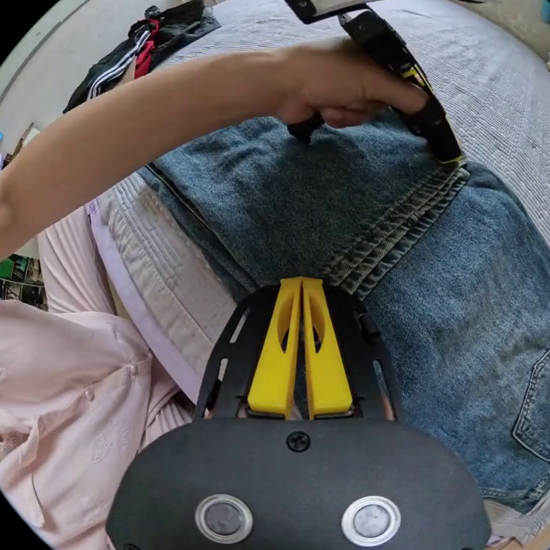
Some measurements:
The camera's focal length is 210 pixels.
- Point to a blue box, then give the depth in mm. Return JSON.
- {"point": null, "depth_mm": null}
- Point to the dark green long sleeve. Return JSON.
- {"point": null}
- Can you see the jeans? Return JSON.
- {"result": true}
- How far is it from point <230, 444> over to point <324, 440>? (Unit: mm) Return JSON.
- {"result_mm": 24}
